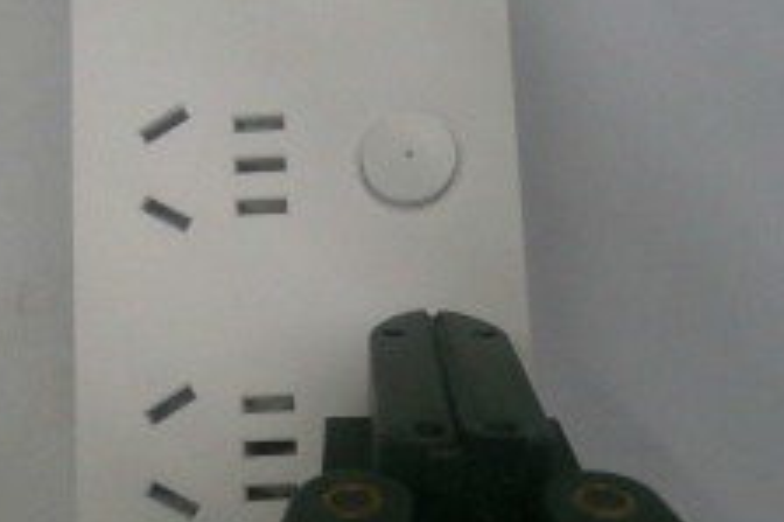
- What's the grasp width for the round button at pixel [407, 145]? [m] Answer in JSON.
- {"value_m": 0.014}
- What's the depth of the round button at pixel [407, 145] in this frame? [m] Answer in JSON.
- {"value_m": 0.113}
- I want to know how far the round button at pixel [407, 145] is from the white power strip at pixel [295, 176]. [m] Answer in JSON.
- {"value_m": 0.017}
